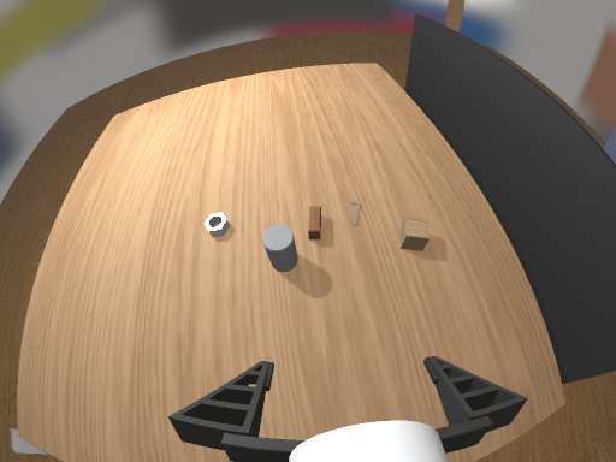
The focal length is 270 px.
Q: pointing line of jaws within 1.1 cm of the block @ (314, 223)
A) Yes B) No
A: B)
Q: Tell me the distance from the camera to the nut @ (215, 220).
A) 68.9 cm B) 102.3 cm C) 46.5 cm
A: C)
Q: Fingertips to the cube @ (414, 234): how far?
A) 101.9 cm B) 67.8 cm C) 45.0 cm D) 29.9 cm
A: D)
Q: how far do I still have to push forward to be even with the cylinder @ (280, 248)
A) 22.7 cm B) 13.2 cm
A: A)
